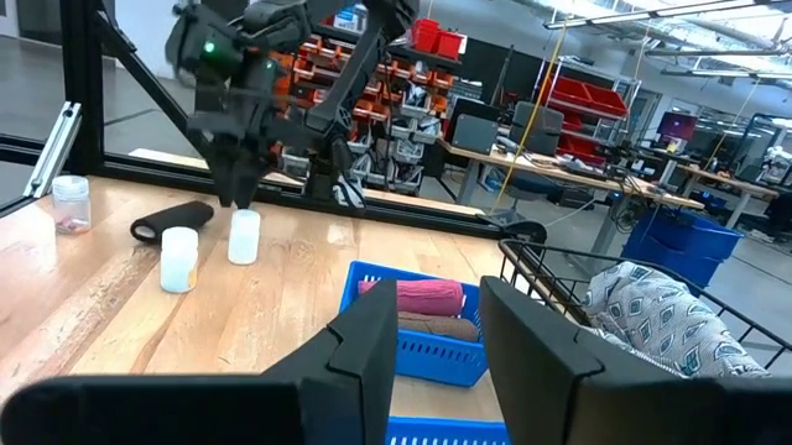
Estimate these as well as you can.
Estimate the offset from the camera to the small white bottle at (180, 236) in mm, expressed along x right, y down, z forward.
Answer:
[-224, 12, 402]
